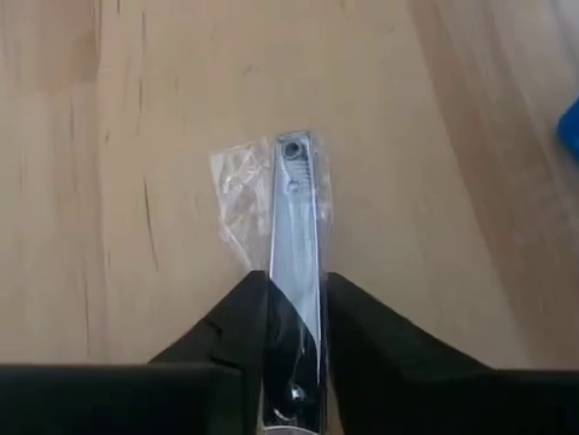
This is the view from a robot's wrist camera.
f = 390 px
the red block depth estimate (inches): Red block not found.
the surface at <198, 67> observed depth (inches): 5
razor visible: False.
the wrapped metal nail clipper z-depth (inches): 4
